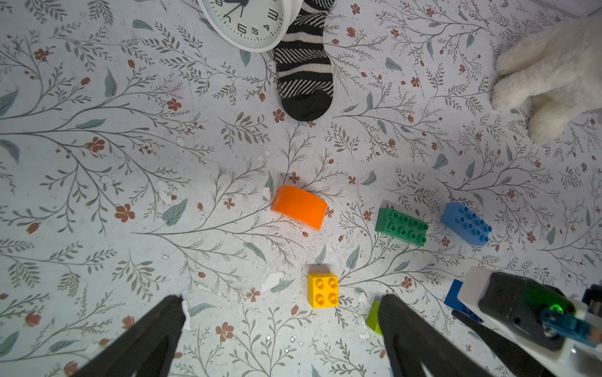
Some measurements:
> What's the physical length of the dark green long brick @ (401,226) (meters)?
0.070
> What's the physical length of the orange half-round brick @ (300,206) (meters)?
0.061
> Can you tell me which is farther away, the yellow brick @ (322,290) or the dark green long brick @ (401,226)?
dark green long brick
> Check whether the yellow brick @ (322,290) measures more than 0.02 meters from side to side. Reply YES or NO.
YES.
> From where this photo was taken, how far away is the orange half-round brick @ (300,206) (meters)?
0.233
